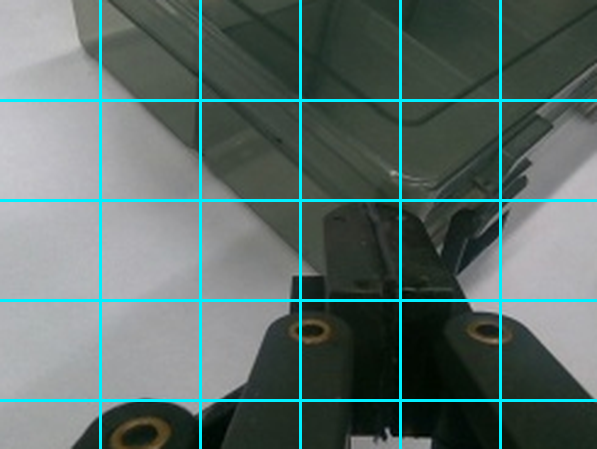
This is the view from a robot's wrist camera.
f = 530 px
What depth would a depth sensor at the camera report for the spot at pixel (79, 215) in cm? 13.8
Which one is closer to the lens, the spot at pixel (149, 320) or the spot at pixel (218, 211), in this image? spot at pixel (149, 320)
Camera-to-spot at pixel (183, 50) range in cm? 12.9
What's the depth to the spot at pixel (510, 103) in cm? 13.1
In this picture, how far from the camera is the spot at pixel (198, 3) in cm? 13.1
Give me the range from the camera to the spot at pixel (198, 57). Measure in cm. 12.6
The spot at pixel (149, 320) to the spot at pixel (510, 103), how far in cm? 10.2
